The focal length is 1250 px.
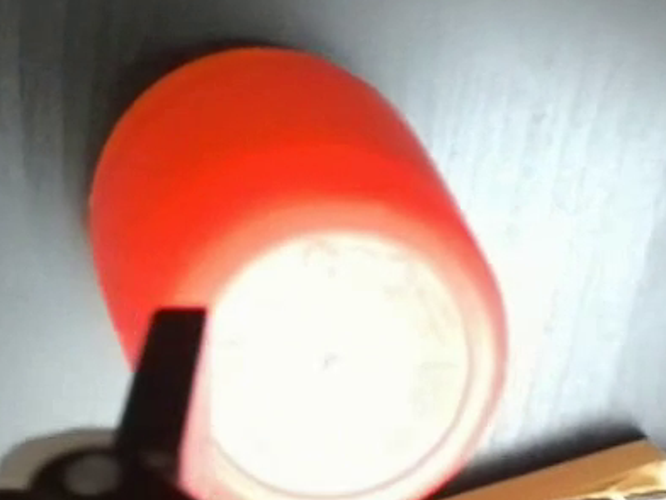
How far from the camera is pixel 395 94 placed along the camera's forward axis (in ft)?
0.93

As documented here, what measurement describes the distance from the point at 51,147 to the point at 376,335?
11.0 cm

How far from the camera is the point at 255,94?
238mm

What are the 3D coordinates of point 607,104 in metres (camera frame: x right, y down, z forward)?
(0.065, -0.034, 0.295)

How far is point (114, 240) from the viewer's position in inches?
9.10

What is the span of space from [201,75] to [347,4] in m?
0.04

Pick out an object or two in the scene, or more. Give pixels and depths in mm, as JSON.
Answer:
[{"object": "pink cup", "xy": [304, 267], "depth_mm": 193}]

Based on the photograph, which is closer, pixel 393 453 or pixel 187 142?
pixel 393 453

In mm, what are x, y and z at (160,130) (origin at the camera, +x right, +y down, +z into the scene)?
(-34, -23, 241)

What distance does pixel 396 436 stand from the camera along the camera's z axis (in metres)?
0.20

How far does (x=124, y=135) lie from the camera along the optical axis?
25.3cm

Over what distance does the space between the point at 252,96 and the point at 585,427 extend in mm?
134

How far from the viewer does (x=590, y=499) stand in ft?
0.98

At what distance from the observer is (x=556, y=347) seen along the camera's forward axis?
0.31 metres

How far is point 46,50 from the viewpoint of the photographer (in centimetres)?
26.9

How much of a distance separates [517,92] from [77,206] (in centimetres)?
10.4
